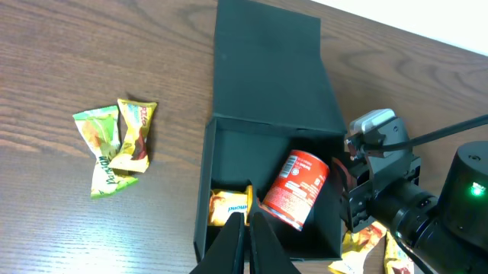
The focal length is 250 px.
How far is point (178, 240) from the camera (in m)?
0.363
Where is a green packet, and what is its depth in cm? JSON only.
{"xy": [95, 121], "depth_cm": 33.5}
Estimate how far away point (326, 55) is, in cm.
47.4
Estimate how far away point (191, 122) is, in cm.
38.9
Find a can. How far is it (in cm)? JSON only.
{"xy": [290, 198], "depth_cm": 34.5}
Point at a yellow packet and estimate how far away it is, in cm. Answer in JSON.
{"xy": [131, 160], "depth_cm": 32.4}
